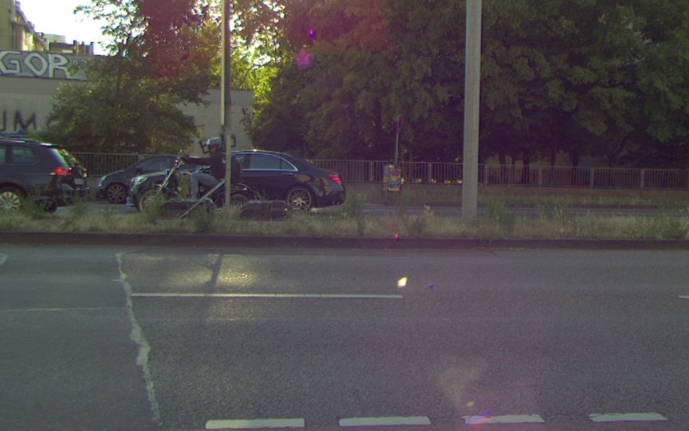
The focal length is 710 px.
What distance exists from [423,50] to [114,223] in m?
20.7

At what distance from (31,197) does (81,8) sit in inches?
759

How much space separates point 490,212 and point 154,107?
1869 cm

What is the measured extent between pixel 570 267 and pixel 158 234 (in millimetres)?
5531

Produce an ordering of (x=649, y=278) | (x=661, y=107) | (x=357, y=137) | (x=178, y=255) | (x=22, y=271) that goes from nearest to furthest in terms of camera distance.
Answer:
(x=22, y=271)
(x=649, y=278)
(x=178, y=255)
(x=661, y=107)
(x=357, y=137)

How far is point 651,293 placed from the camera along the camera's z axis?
24.5ft

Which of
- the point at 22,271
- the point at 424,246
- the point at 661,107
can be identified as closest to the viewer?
the point at 22,271

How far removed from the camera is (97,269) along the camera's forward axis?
7877 mm

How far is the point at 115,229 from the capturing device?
10062 mm

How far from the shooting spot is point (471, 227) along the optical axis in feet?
36.0

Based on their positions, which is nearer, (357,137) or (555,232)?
(555,232)

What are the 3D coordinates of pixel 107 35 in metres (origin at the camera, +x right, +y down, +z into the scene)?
(-9.72, -7.09, 28.96)

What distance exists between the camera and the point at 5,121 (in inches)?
1429

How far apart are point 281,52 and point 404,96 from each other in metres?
24.7

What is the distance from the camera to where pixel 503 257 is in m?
9.44

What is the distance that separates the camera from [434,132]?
28.7 metres

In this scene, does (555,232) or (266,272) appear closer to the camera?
(266,272)

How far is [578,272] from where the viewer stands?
334 inches

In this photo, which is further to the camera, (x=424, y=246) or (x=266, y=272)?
(x=424, y=246)

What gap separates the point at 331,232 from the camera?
10409mm

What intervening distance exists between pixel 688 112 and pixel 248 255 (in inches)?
896

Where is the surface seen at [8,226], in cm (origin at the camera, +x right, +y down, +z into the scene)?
(-460, 13, 993)

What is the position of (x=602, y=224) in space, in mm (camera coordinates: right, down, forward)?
(4343, 146, 11884)
